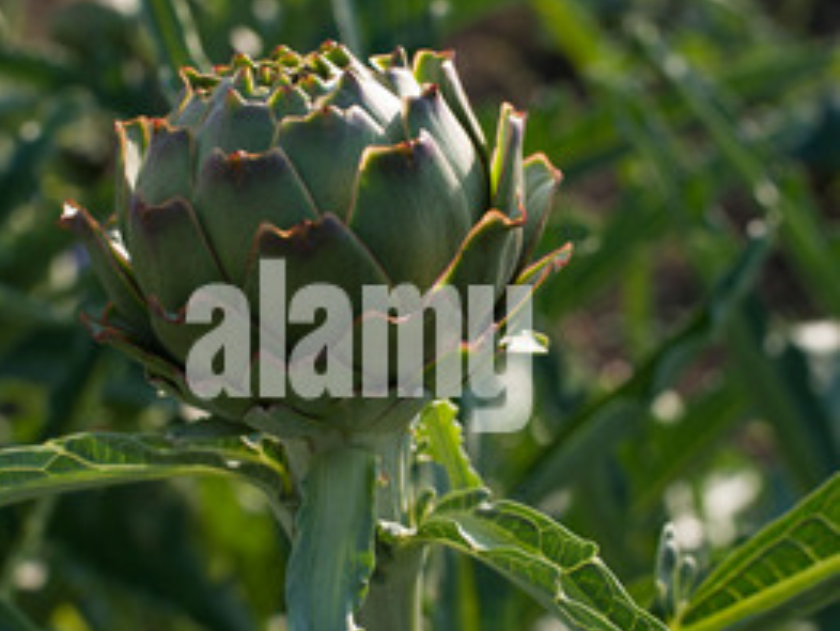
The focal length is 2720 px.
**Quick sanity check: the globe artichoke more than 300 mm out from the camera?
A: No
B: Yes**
B

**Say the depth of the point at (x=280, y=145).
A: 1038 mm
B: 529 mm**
B

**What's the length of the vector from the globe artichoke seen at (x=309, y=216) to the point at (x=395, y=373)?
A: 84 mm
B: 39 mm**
B

